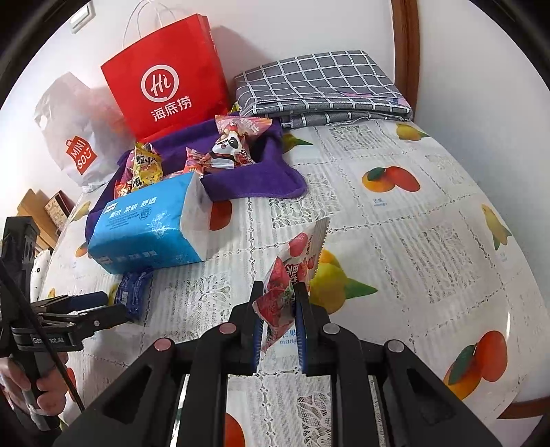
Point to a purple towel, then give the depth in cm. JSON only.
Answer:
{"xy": [248, 179], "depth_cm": 24.1}

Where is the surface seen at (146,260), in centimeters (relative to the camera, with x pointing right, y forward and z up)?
(-14.5, 19.8, -2.9)

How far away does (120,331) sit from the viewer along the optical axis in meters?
0.166

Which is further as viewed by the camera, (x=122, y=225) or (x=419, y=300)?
(x=122, y=225)

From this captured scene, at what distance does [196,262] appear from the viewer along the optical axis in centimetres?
21.0

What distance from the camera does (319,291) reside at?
17.1 centimetres

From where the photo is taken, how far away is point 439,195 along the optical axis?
0.208 metres

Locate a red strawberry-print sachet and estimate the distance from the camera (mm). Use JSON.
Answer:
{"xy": [292, 271], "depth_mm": 104}

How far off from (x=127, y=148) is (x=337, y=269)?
0.514 metres

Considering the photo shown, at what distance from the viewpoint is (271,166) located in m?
0.235

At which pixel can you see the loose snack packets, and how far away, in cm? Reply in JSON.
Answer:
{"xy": [226, 147], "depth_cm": 22.9}

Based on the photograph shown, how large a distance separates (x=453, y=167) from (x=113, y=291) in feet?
1.698

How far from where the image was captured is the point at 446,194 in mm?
206

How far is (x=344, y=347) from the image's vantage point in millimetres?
65

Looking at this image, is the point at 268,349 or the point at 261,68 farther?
the point at 261,68

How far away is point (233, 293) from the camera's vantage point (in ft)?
0.595

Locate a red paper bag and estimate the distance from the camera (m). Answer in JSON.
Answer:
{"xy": [165, 79], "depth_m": 0.280}

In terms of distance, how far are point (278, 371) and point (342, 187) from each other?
0.206 metres

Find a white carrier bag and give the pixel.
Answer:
(74,137)

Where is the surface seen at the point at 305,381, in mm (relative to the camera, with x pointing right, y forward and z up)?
(19, 128, -109)

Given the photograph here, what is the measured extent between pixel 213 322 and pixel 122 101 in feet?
1.509

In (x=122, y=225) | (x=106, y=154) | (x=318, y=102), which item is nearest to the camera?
(x=122, y=225)

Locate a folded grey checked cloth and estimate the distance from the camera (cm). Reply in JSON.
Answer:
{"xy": [319, 86], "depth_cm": 35.0}
